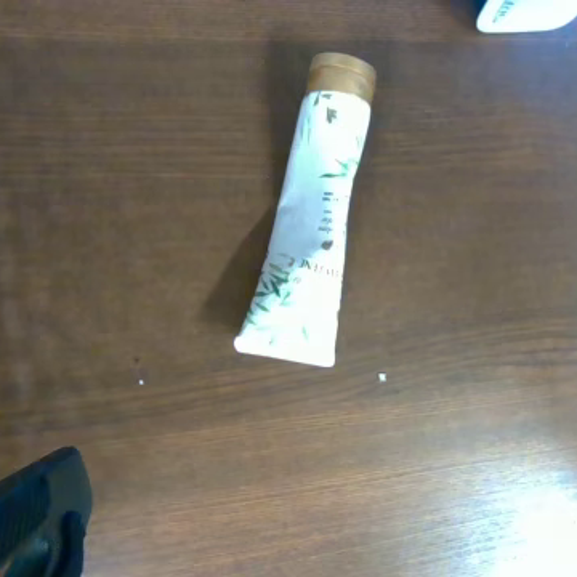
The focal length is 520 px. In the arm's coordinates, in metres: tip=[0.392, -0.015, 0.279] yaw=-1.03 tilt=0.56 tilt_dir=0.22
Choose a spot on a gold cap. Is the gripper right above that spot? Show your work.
Gold cap: at (342, 72)
Going straight down, the gripper lands at: (269, 364)
Error right in the picture: about 0.042 m
Error up in the picture: about 0.198 m
Picture right, in the arm's axes = (cos(yaw), sin(yaw)) = (cos(-1.03), sin(-1.03)) = (0.515, -0.857)
Picture up, in the arm's axes = (-sin(yaw), cos(yaw)) = (0.857, 0.515)
Move = error right * picture right + error up * picture up = 0.042 * (0.515, -0.857) + 0.198 * (0.857, 0.515) = (0.191, 0.066) m
New position = tip + move = (0.392, -0.015) + (0.191, 0.066) = (0.583, 0.051) m
Length of the move = sqrt(0.191^2 + 0.066^2) = 0.202 m
Lined up (within 0.02 m)? 0.202 >= 0.02, so no
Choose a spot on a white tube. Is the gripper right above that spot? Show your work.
White tube: at (289, 330)
Going straight down, the gripper lands at: (269, 364)
Error right in the picture: about 0.011 m
Error up in the picture: about 0.025 m
Picture right, in the arm's axes = (cos(yaw), sin(yaw)) = (cos(-1.03), sin(-1.03)) = (0.515, -0.857)
Picture up, in the arm's axes = (-sin(yaw), cos(yaw)) = (0.857, 0.515)
Move = error right * picture right + error up * picture up = 0.011 * (0.515, -0.857) + 0.025 * (0.857, 0.515) = (0.027, 0.003) m
New position = tip + move = (0.392, -0.015) + (0.027, 0.003) = (0.419, -0.012) m
Length of the move = sqrt(0.027^2 + 0.003^2) = 0.027 m
Lined up (within 0.02 m)? 0.027 >= 0.02, so no
